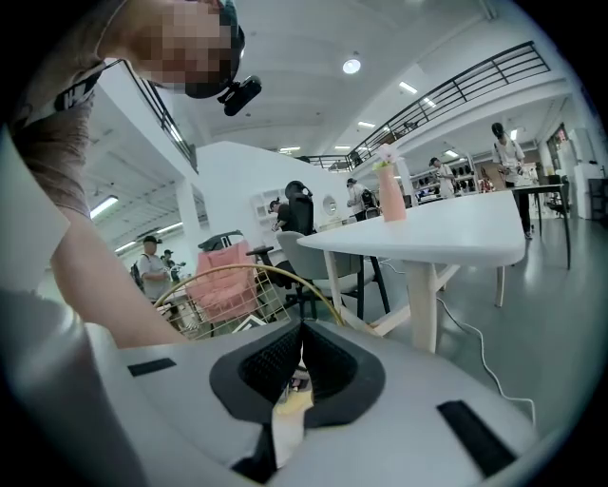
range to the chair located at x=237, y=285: 129 centimeters
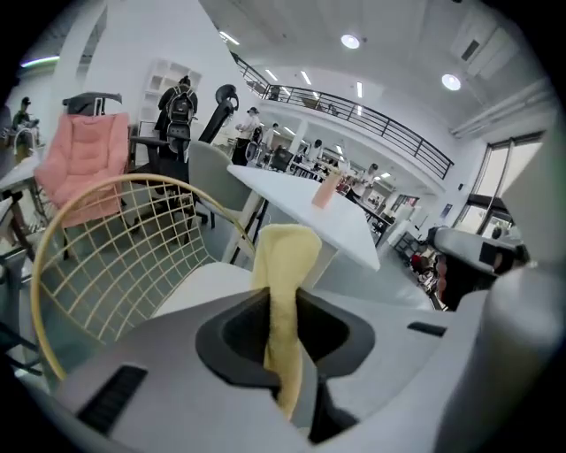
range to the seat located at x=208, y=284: 35 centimeters
